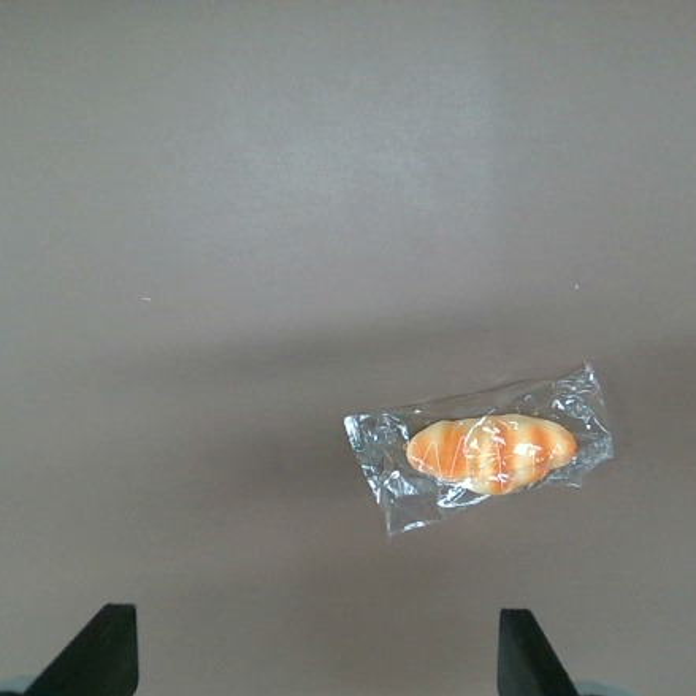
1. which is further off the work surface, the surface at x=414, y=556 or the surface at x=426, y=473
the surface at x=426, y=473
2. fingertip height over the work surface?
approx. 33.6 cm
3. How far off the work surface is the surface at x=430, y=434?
approx. 2.1 cm
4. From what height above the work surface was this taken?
approx. 48.3 cm
